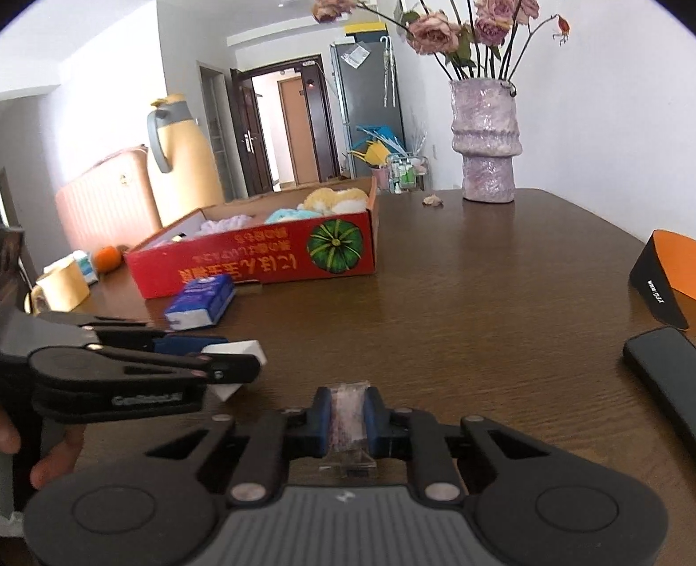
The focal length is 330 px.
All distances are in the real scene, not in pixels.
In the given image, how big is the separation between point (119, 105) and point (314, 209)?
10.274 feet

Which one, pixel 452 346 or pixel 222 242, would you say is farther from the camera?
pixel 222 242

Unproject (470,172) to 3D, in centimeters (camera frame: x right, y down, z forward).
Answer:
(23.3, -21.6, 57.9)

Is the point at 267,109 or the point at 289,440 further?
the point at 267,109

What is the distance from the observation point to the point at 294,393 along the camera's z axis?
0.694 feet

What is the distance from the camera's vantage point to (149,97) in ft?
7.283

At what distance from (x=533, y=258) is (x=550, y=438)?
25.2 centimetres

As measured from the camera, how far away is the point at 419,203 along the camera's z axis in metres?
0.609

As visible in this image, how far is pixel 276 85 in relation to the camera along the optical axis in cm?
437.2

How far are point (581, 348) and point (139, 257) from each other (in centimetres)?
48.1

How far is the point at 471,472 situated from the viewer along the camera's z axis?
7.6 cm

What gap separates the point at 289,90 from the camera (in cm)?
441.5

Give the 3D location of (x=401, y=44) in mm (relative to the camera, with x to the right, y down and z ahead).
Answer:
(417, -1919, 2108)

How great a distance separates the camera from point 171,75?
2279 millimetres

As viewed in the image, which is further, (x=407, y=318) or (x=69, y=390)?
(x=407, y=318)

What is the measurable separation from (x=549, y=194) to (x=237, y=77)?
442.3 centimetres

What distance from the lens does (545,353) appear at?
0.206 meters

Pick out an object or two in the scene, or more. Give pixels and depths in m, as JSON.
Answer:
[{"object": "table", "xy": [480, 330], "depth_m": 0.243}, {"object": "red box", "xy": [258, 259], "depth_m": 0.357}, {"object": "small packet", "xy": [347, 423], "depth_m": 0.128}]
